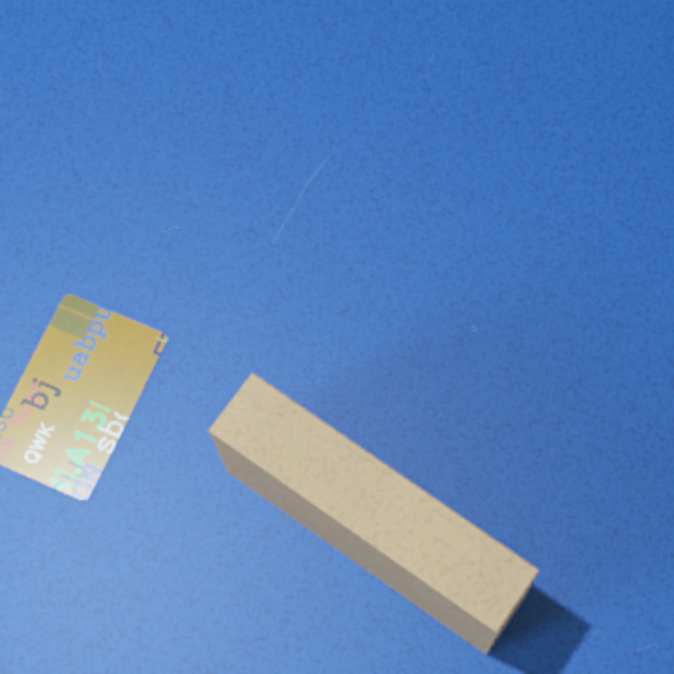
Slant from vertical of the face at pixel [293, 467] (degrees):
90°
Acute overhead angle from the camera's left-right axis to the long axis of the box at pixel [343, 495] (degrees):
36°
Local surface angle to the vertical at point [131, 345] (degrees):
90°
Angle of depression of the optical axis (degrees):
73°
